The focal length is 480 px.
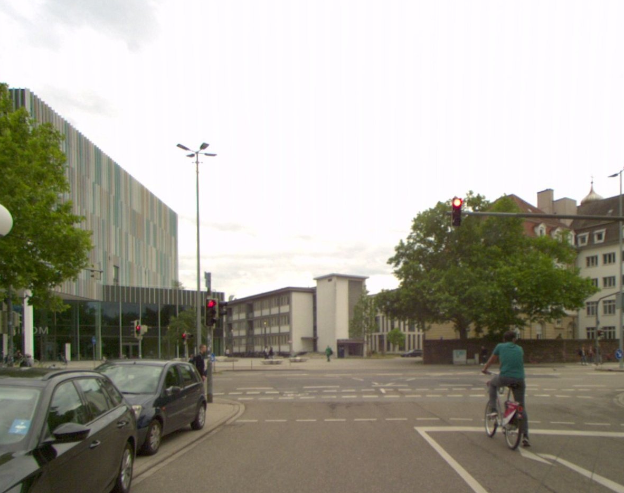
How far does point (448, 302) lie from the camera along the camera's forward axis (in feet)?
128

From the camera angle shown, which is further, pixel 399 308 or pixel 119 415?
pixel 399 308

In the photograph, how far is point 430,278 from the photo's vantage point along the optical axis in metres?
43.2

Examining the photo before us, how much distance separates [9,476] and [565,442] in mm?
8276

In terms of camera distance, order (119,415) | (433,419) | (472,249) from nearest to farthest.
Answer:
(119,415) < (433,419) < (472,249)

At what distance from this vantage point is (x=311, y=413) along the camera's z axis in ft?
40.7

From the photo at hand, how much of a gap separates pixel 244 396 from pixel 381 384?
22.3ft

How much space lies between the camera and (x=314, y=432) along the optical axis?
950cm

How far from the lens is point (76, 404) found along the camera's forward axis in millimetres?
4420

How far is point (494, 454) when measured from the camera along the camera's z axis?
6.71 m

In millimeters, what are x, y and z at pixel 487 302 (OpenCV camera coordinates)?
(14457, 4450, 38400)

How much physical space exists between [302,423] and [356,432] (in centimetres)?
203

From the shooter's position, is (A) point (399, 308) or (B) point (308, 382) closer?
(B) point (308, 382)

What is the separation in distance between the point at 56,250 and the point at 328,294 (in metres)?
62.8

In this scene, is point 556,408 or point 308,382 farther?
point 308,382

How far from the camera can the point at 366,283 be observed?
77.1 m

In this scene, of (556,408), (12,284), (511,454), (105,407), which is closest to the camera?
(105,407)

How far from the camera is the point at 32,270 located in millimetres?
14680

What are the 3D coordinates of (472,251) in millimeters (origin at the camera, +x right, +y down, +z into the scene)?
(16140, 526, 47952)

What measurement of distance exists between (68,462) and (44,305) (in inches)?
515

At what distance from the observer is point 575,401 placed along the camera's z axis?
14006 millimetres

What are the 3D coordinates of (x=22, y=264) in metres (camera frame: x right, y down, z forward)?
(-7.68, 0.59, 13.76)

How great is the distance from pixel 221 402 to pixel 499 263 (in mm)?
34623
